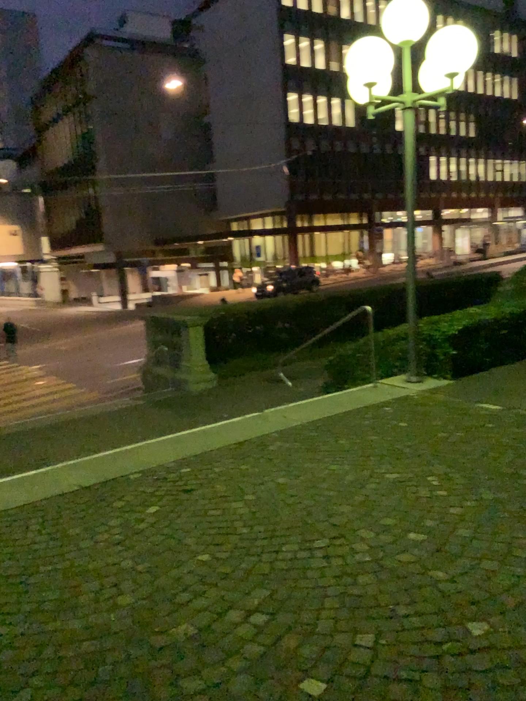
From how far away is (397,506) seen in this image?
3.65 meters

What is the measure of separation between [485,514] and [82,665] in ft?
7.67

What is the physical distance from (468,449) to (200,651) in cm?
290

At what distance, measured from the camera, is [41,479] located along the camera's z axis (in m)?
4.59

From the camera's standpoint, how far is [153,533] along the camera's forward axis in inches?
138

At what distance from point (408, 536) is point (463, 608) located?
682 mm

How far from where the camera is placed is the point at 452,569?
2893mm

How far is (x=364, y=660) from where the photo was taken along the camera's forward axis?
7.56ft

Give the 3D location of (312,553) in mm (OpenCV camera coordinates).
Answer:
(272, 1133, 3146)

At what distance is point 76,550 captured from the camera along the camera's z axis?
11.1ft

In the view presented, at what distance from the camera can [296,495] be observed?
12.9 ft

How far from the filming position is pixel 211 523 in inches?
142

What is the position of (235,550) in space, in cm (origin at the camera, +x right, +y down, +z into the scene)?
(-14, 115, 323)

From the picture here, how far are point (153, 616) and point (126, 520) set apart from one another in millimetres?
1133

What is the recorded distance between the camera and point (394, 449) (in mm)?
4727

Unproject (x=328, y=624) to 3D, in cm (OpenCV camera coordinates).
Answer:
(29, 122, 254)
